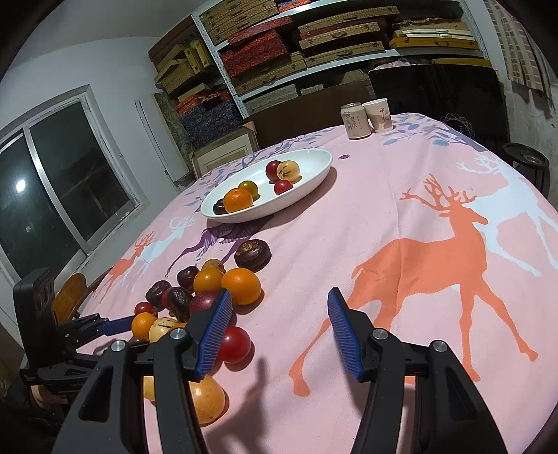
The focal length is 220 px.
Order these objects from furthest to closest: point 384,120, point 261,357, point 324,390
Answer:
1. point 384,120
2. point 261,357
3. point 324,390

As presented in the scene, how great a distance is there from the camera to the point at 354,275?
0.566 feet

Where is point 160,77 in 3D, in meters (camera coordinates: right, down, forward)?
(-1.030, -1.378, 1.235)

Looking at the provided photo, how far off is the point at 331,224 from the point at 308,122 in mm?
1276

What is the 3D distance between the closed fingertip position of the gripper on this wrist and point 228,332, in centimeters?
5.9

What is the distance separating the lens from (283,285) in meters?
0.200

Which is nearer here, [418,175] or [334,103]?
[418,175]

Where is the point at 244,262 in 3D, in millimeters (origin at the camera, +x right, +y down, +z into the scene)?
(-39, 27, 232)

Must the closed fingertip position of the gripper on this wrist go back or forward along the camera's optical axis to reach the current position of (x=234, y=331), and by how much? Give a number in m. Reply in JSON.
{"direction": "forward", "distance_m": 0.023}

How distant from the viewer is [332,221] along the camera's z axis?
0.809 feet

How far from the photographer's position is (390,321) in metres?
0.129

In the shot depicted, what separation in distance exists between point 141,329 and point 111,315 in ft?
0.576

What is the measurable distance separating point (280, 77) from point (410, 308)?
1.507 meters

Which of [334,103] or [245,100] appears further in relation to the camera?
[245,100]

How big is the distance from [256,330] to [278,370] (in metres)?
0.046

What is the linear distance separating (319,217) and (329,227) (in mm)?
29

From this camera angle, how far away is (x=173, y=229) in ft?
1.487

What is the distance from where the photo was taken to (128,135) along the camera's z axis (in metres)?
1.169

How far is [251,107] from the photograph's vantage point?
1.352 metres

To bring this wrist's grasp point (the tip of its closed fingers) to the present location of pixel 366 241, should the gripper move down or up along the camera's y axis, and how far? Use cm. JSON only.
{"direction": "up", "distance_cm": 3.4}

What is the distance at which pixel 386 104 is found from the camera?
412 millimetres

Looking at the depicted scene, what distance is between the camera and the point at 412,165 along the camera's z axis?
0.884 feet

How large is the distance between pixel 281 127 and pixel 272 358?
146.7 cm

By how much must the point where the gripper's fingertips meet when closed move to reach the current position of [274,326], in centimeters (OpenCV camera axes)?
(-0.6, 3.5, 3.6)

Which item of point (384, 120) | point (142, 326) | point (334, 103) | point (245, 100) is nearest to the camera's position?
point (142, 326)

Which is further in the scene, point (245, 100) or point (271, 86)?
point (245, 100)

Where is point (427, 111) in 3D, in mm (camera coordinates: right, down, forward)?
(874, -752, 892)
